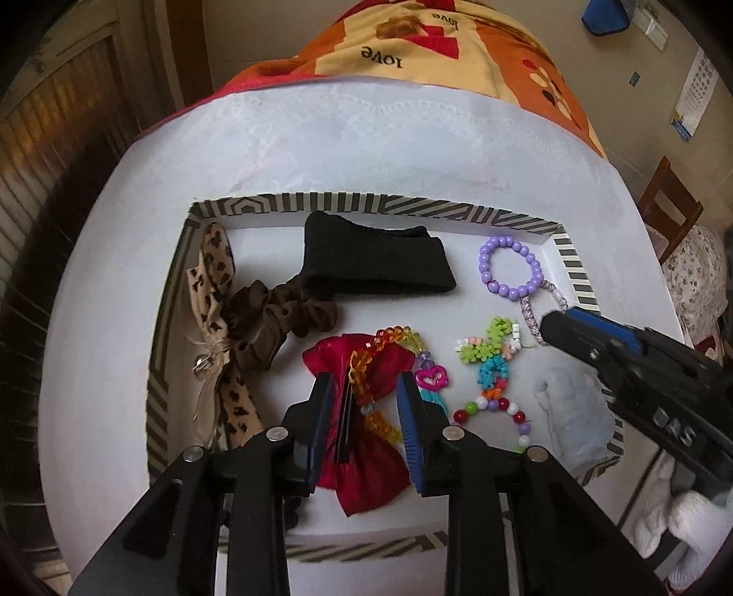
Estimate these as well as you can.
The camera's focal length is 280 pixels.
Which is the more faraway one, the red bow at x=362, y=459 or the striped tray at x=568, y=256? the striped tray
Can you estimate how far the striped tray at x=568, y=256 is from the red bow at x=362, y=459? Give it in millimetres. about 246 mm
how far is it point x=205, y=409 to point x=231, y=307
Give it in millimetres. about 65 mm
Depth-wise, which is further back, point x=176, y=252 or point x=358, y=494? point x=176, y=252
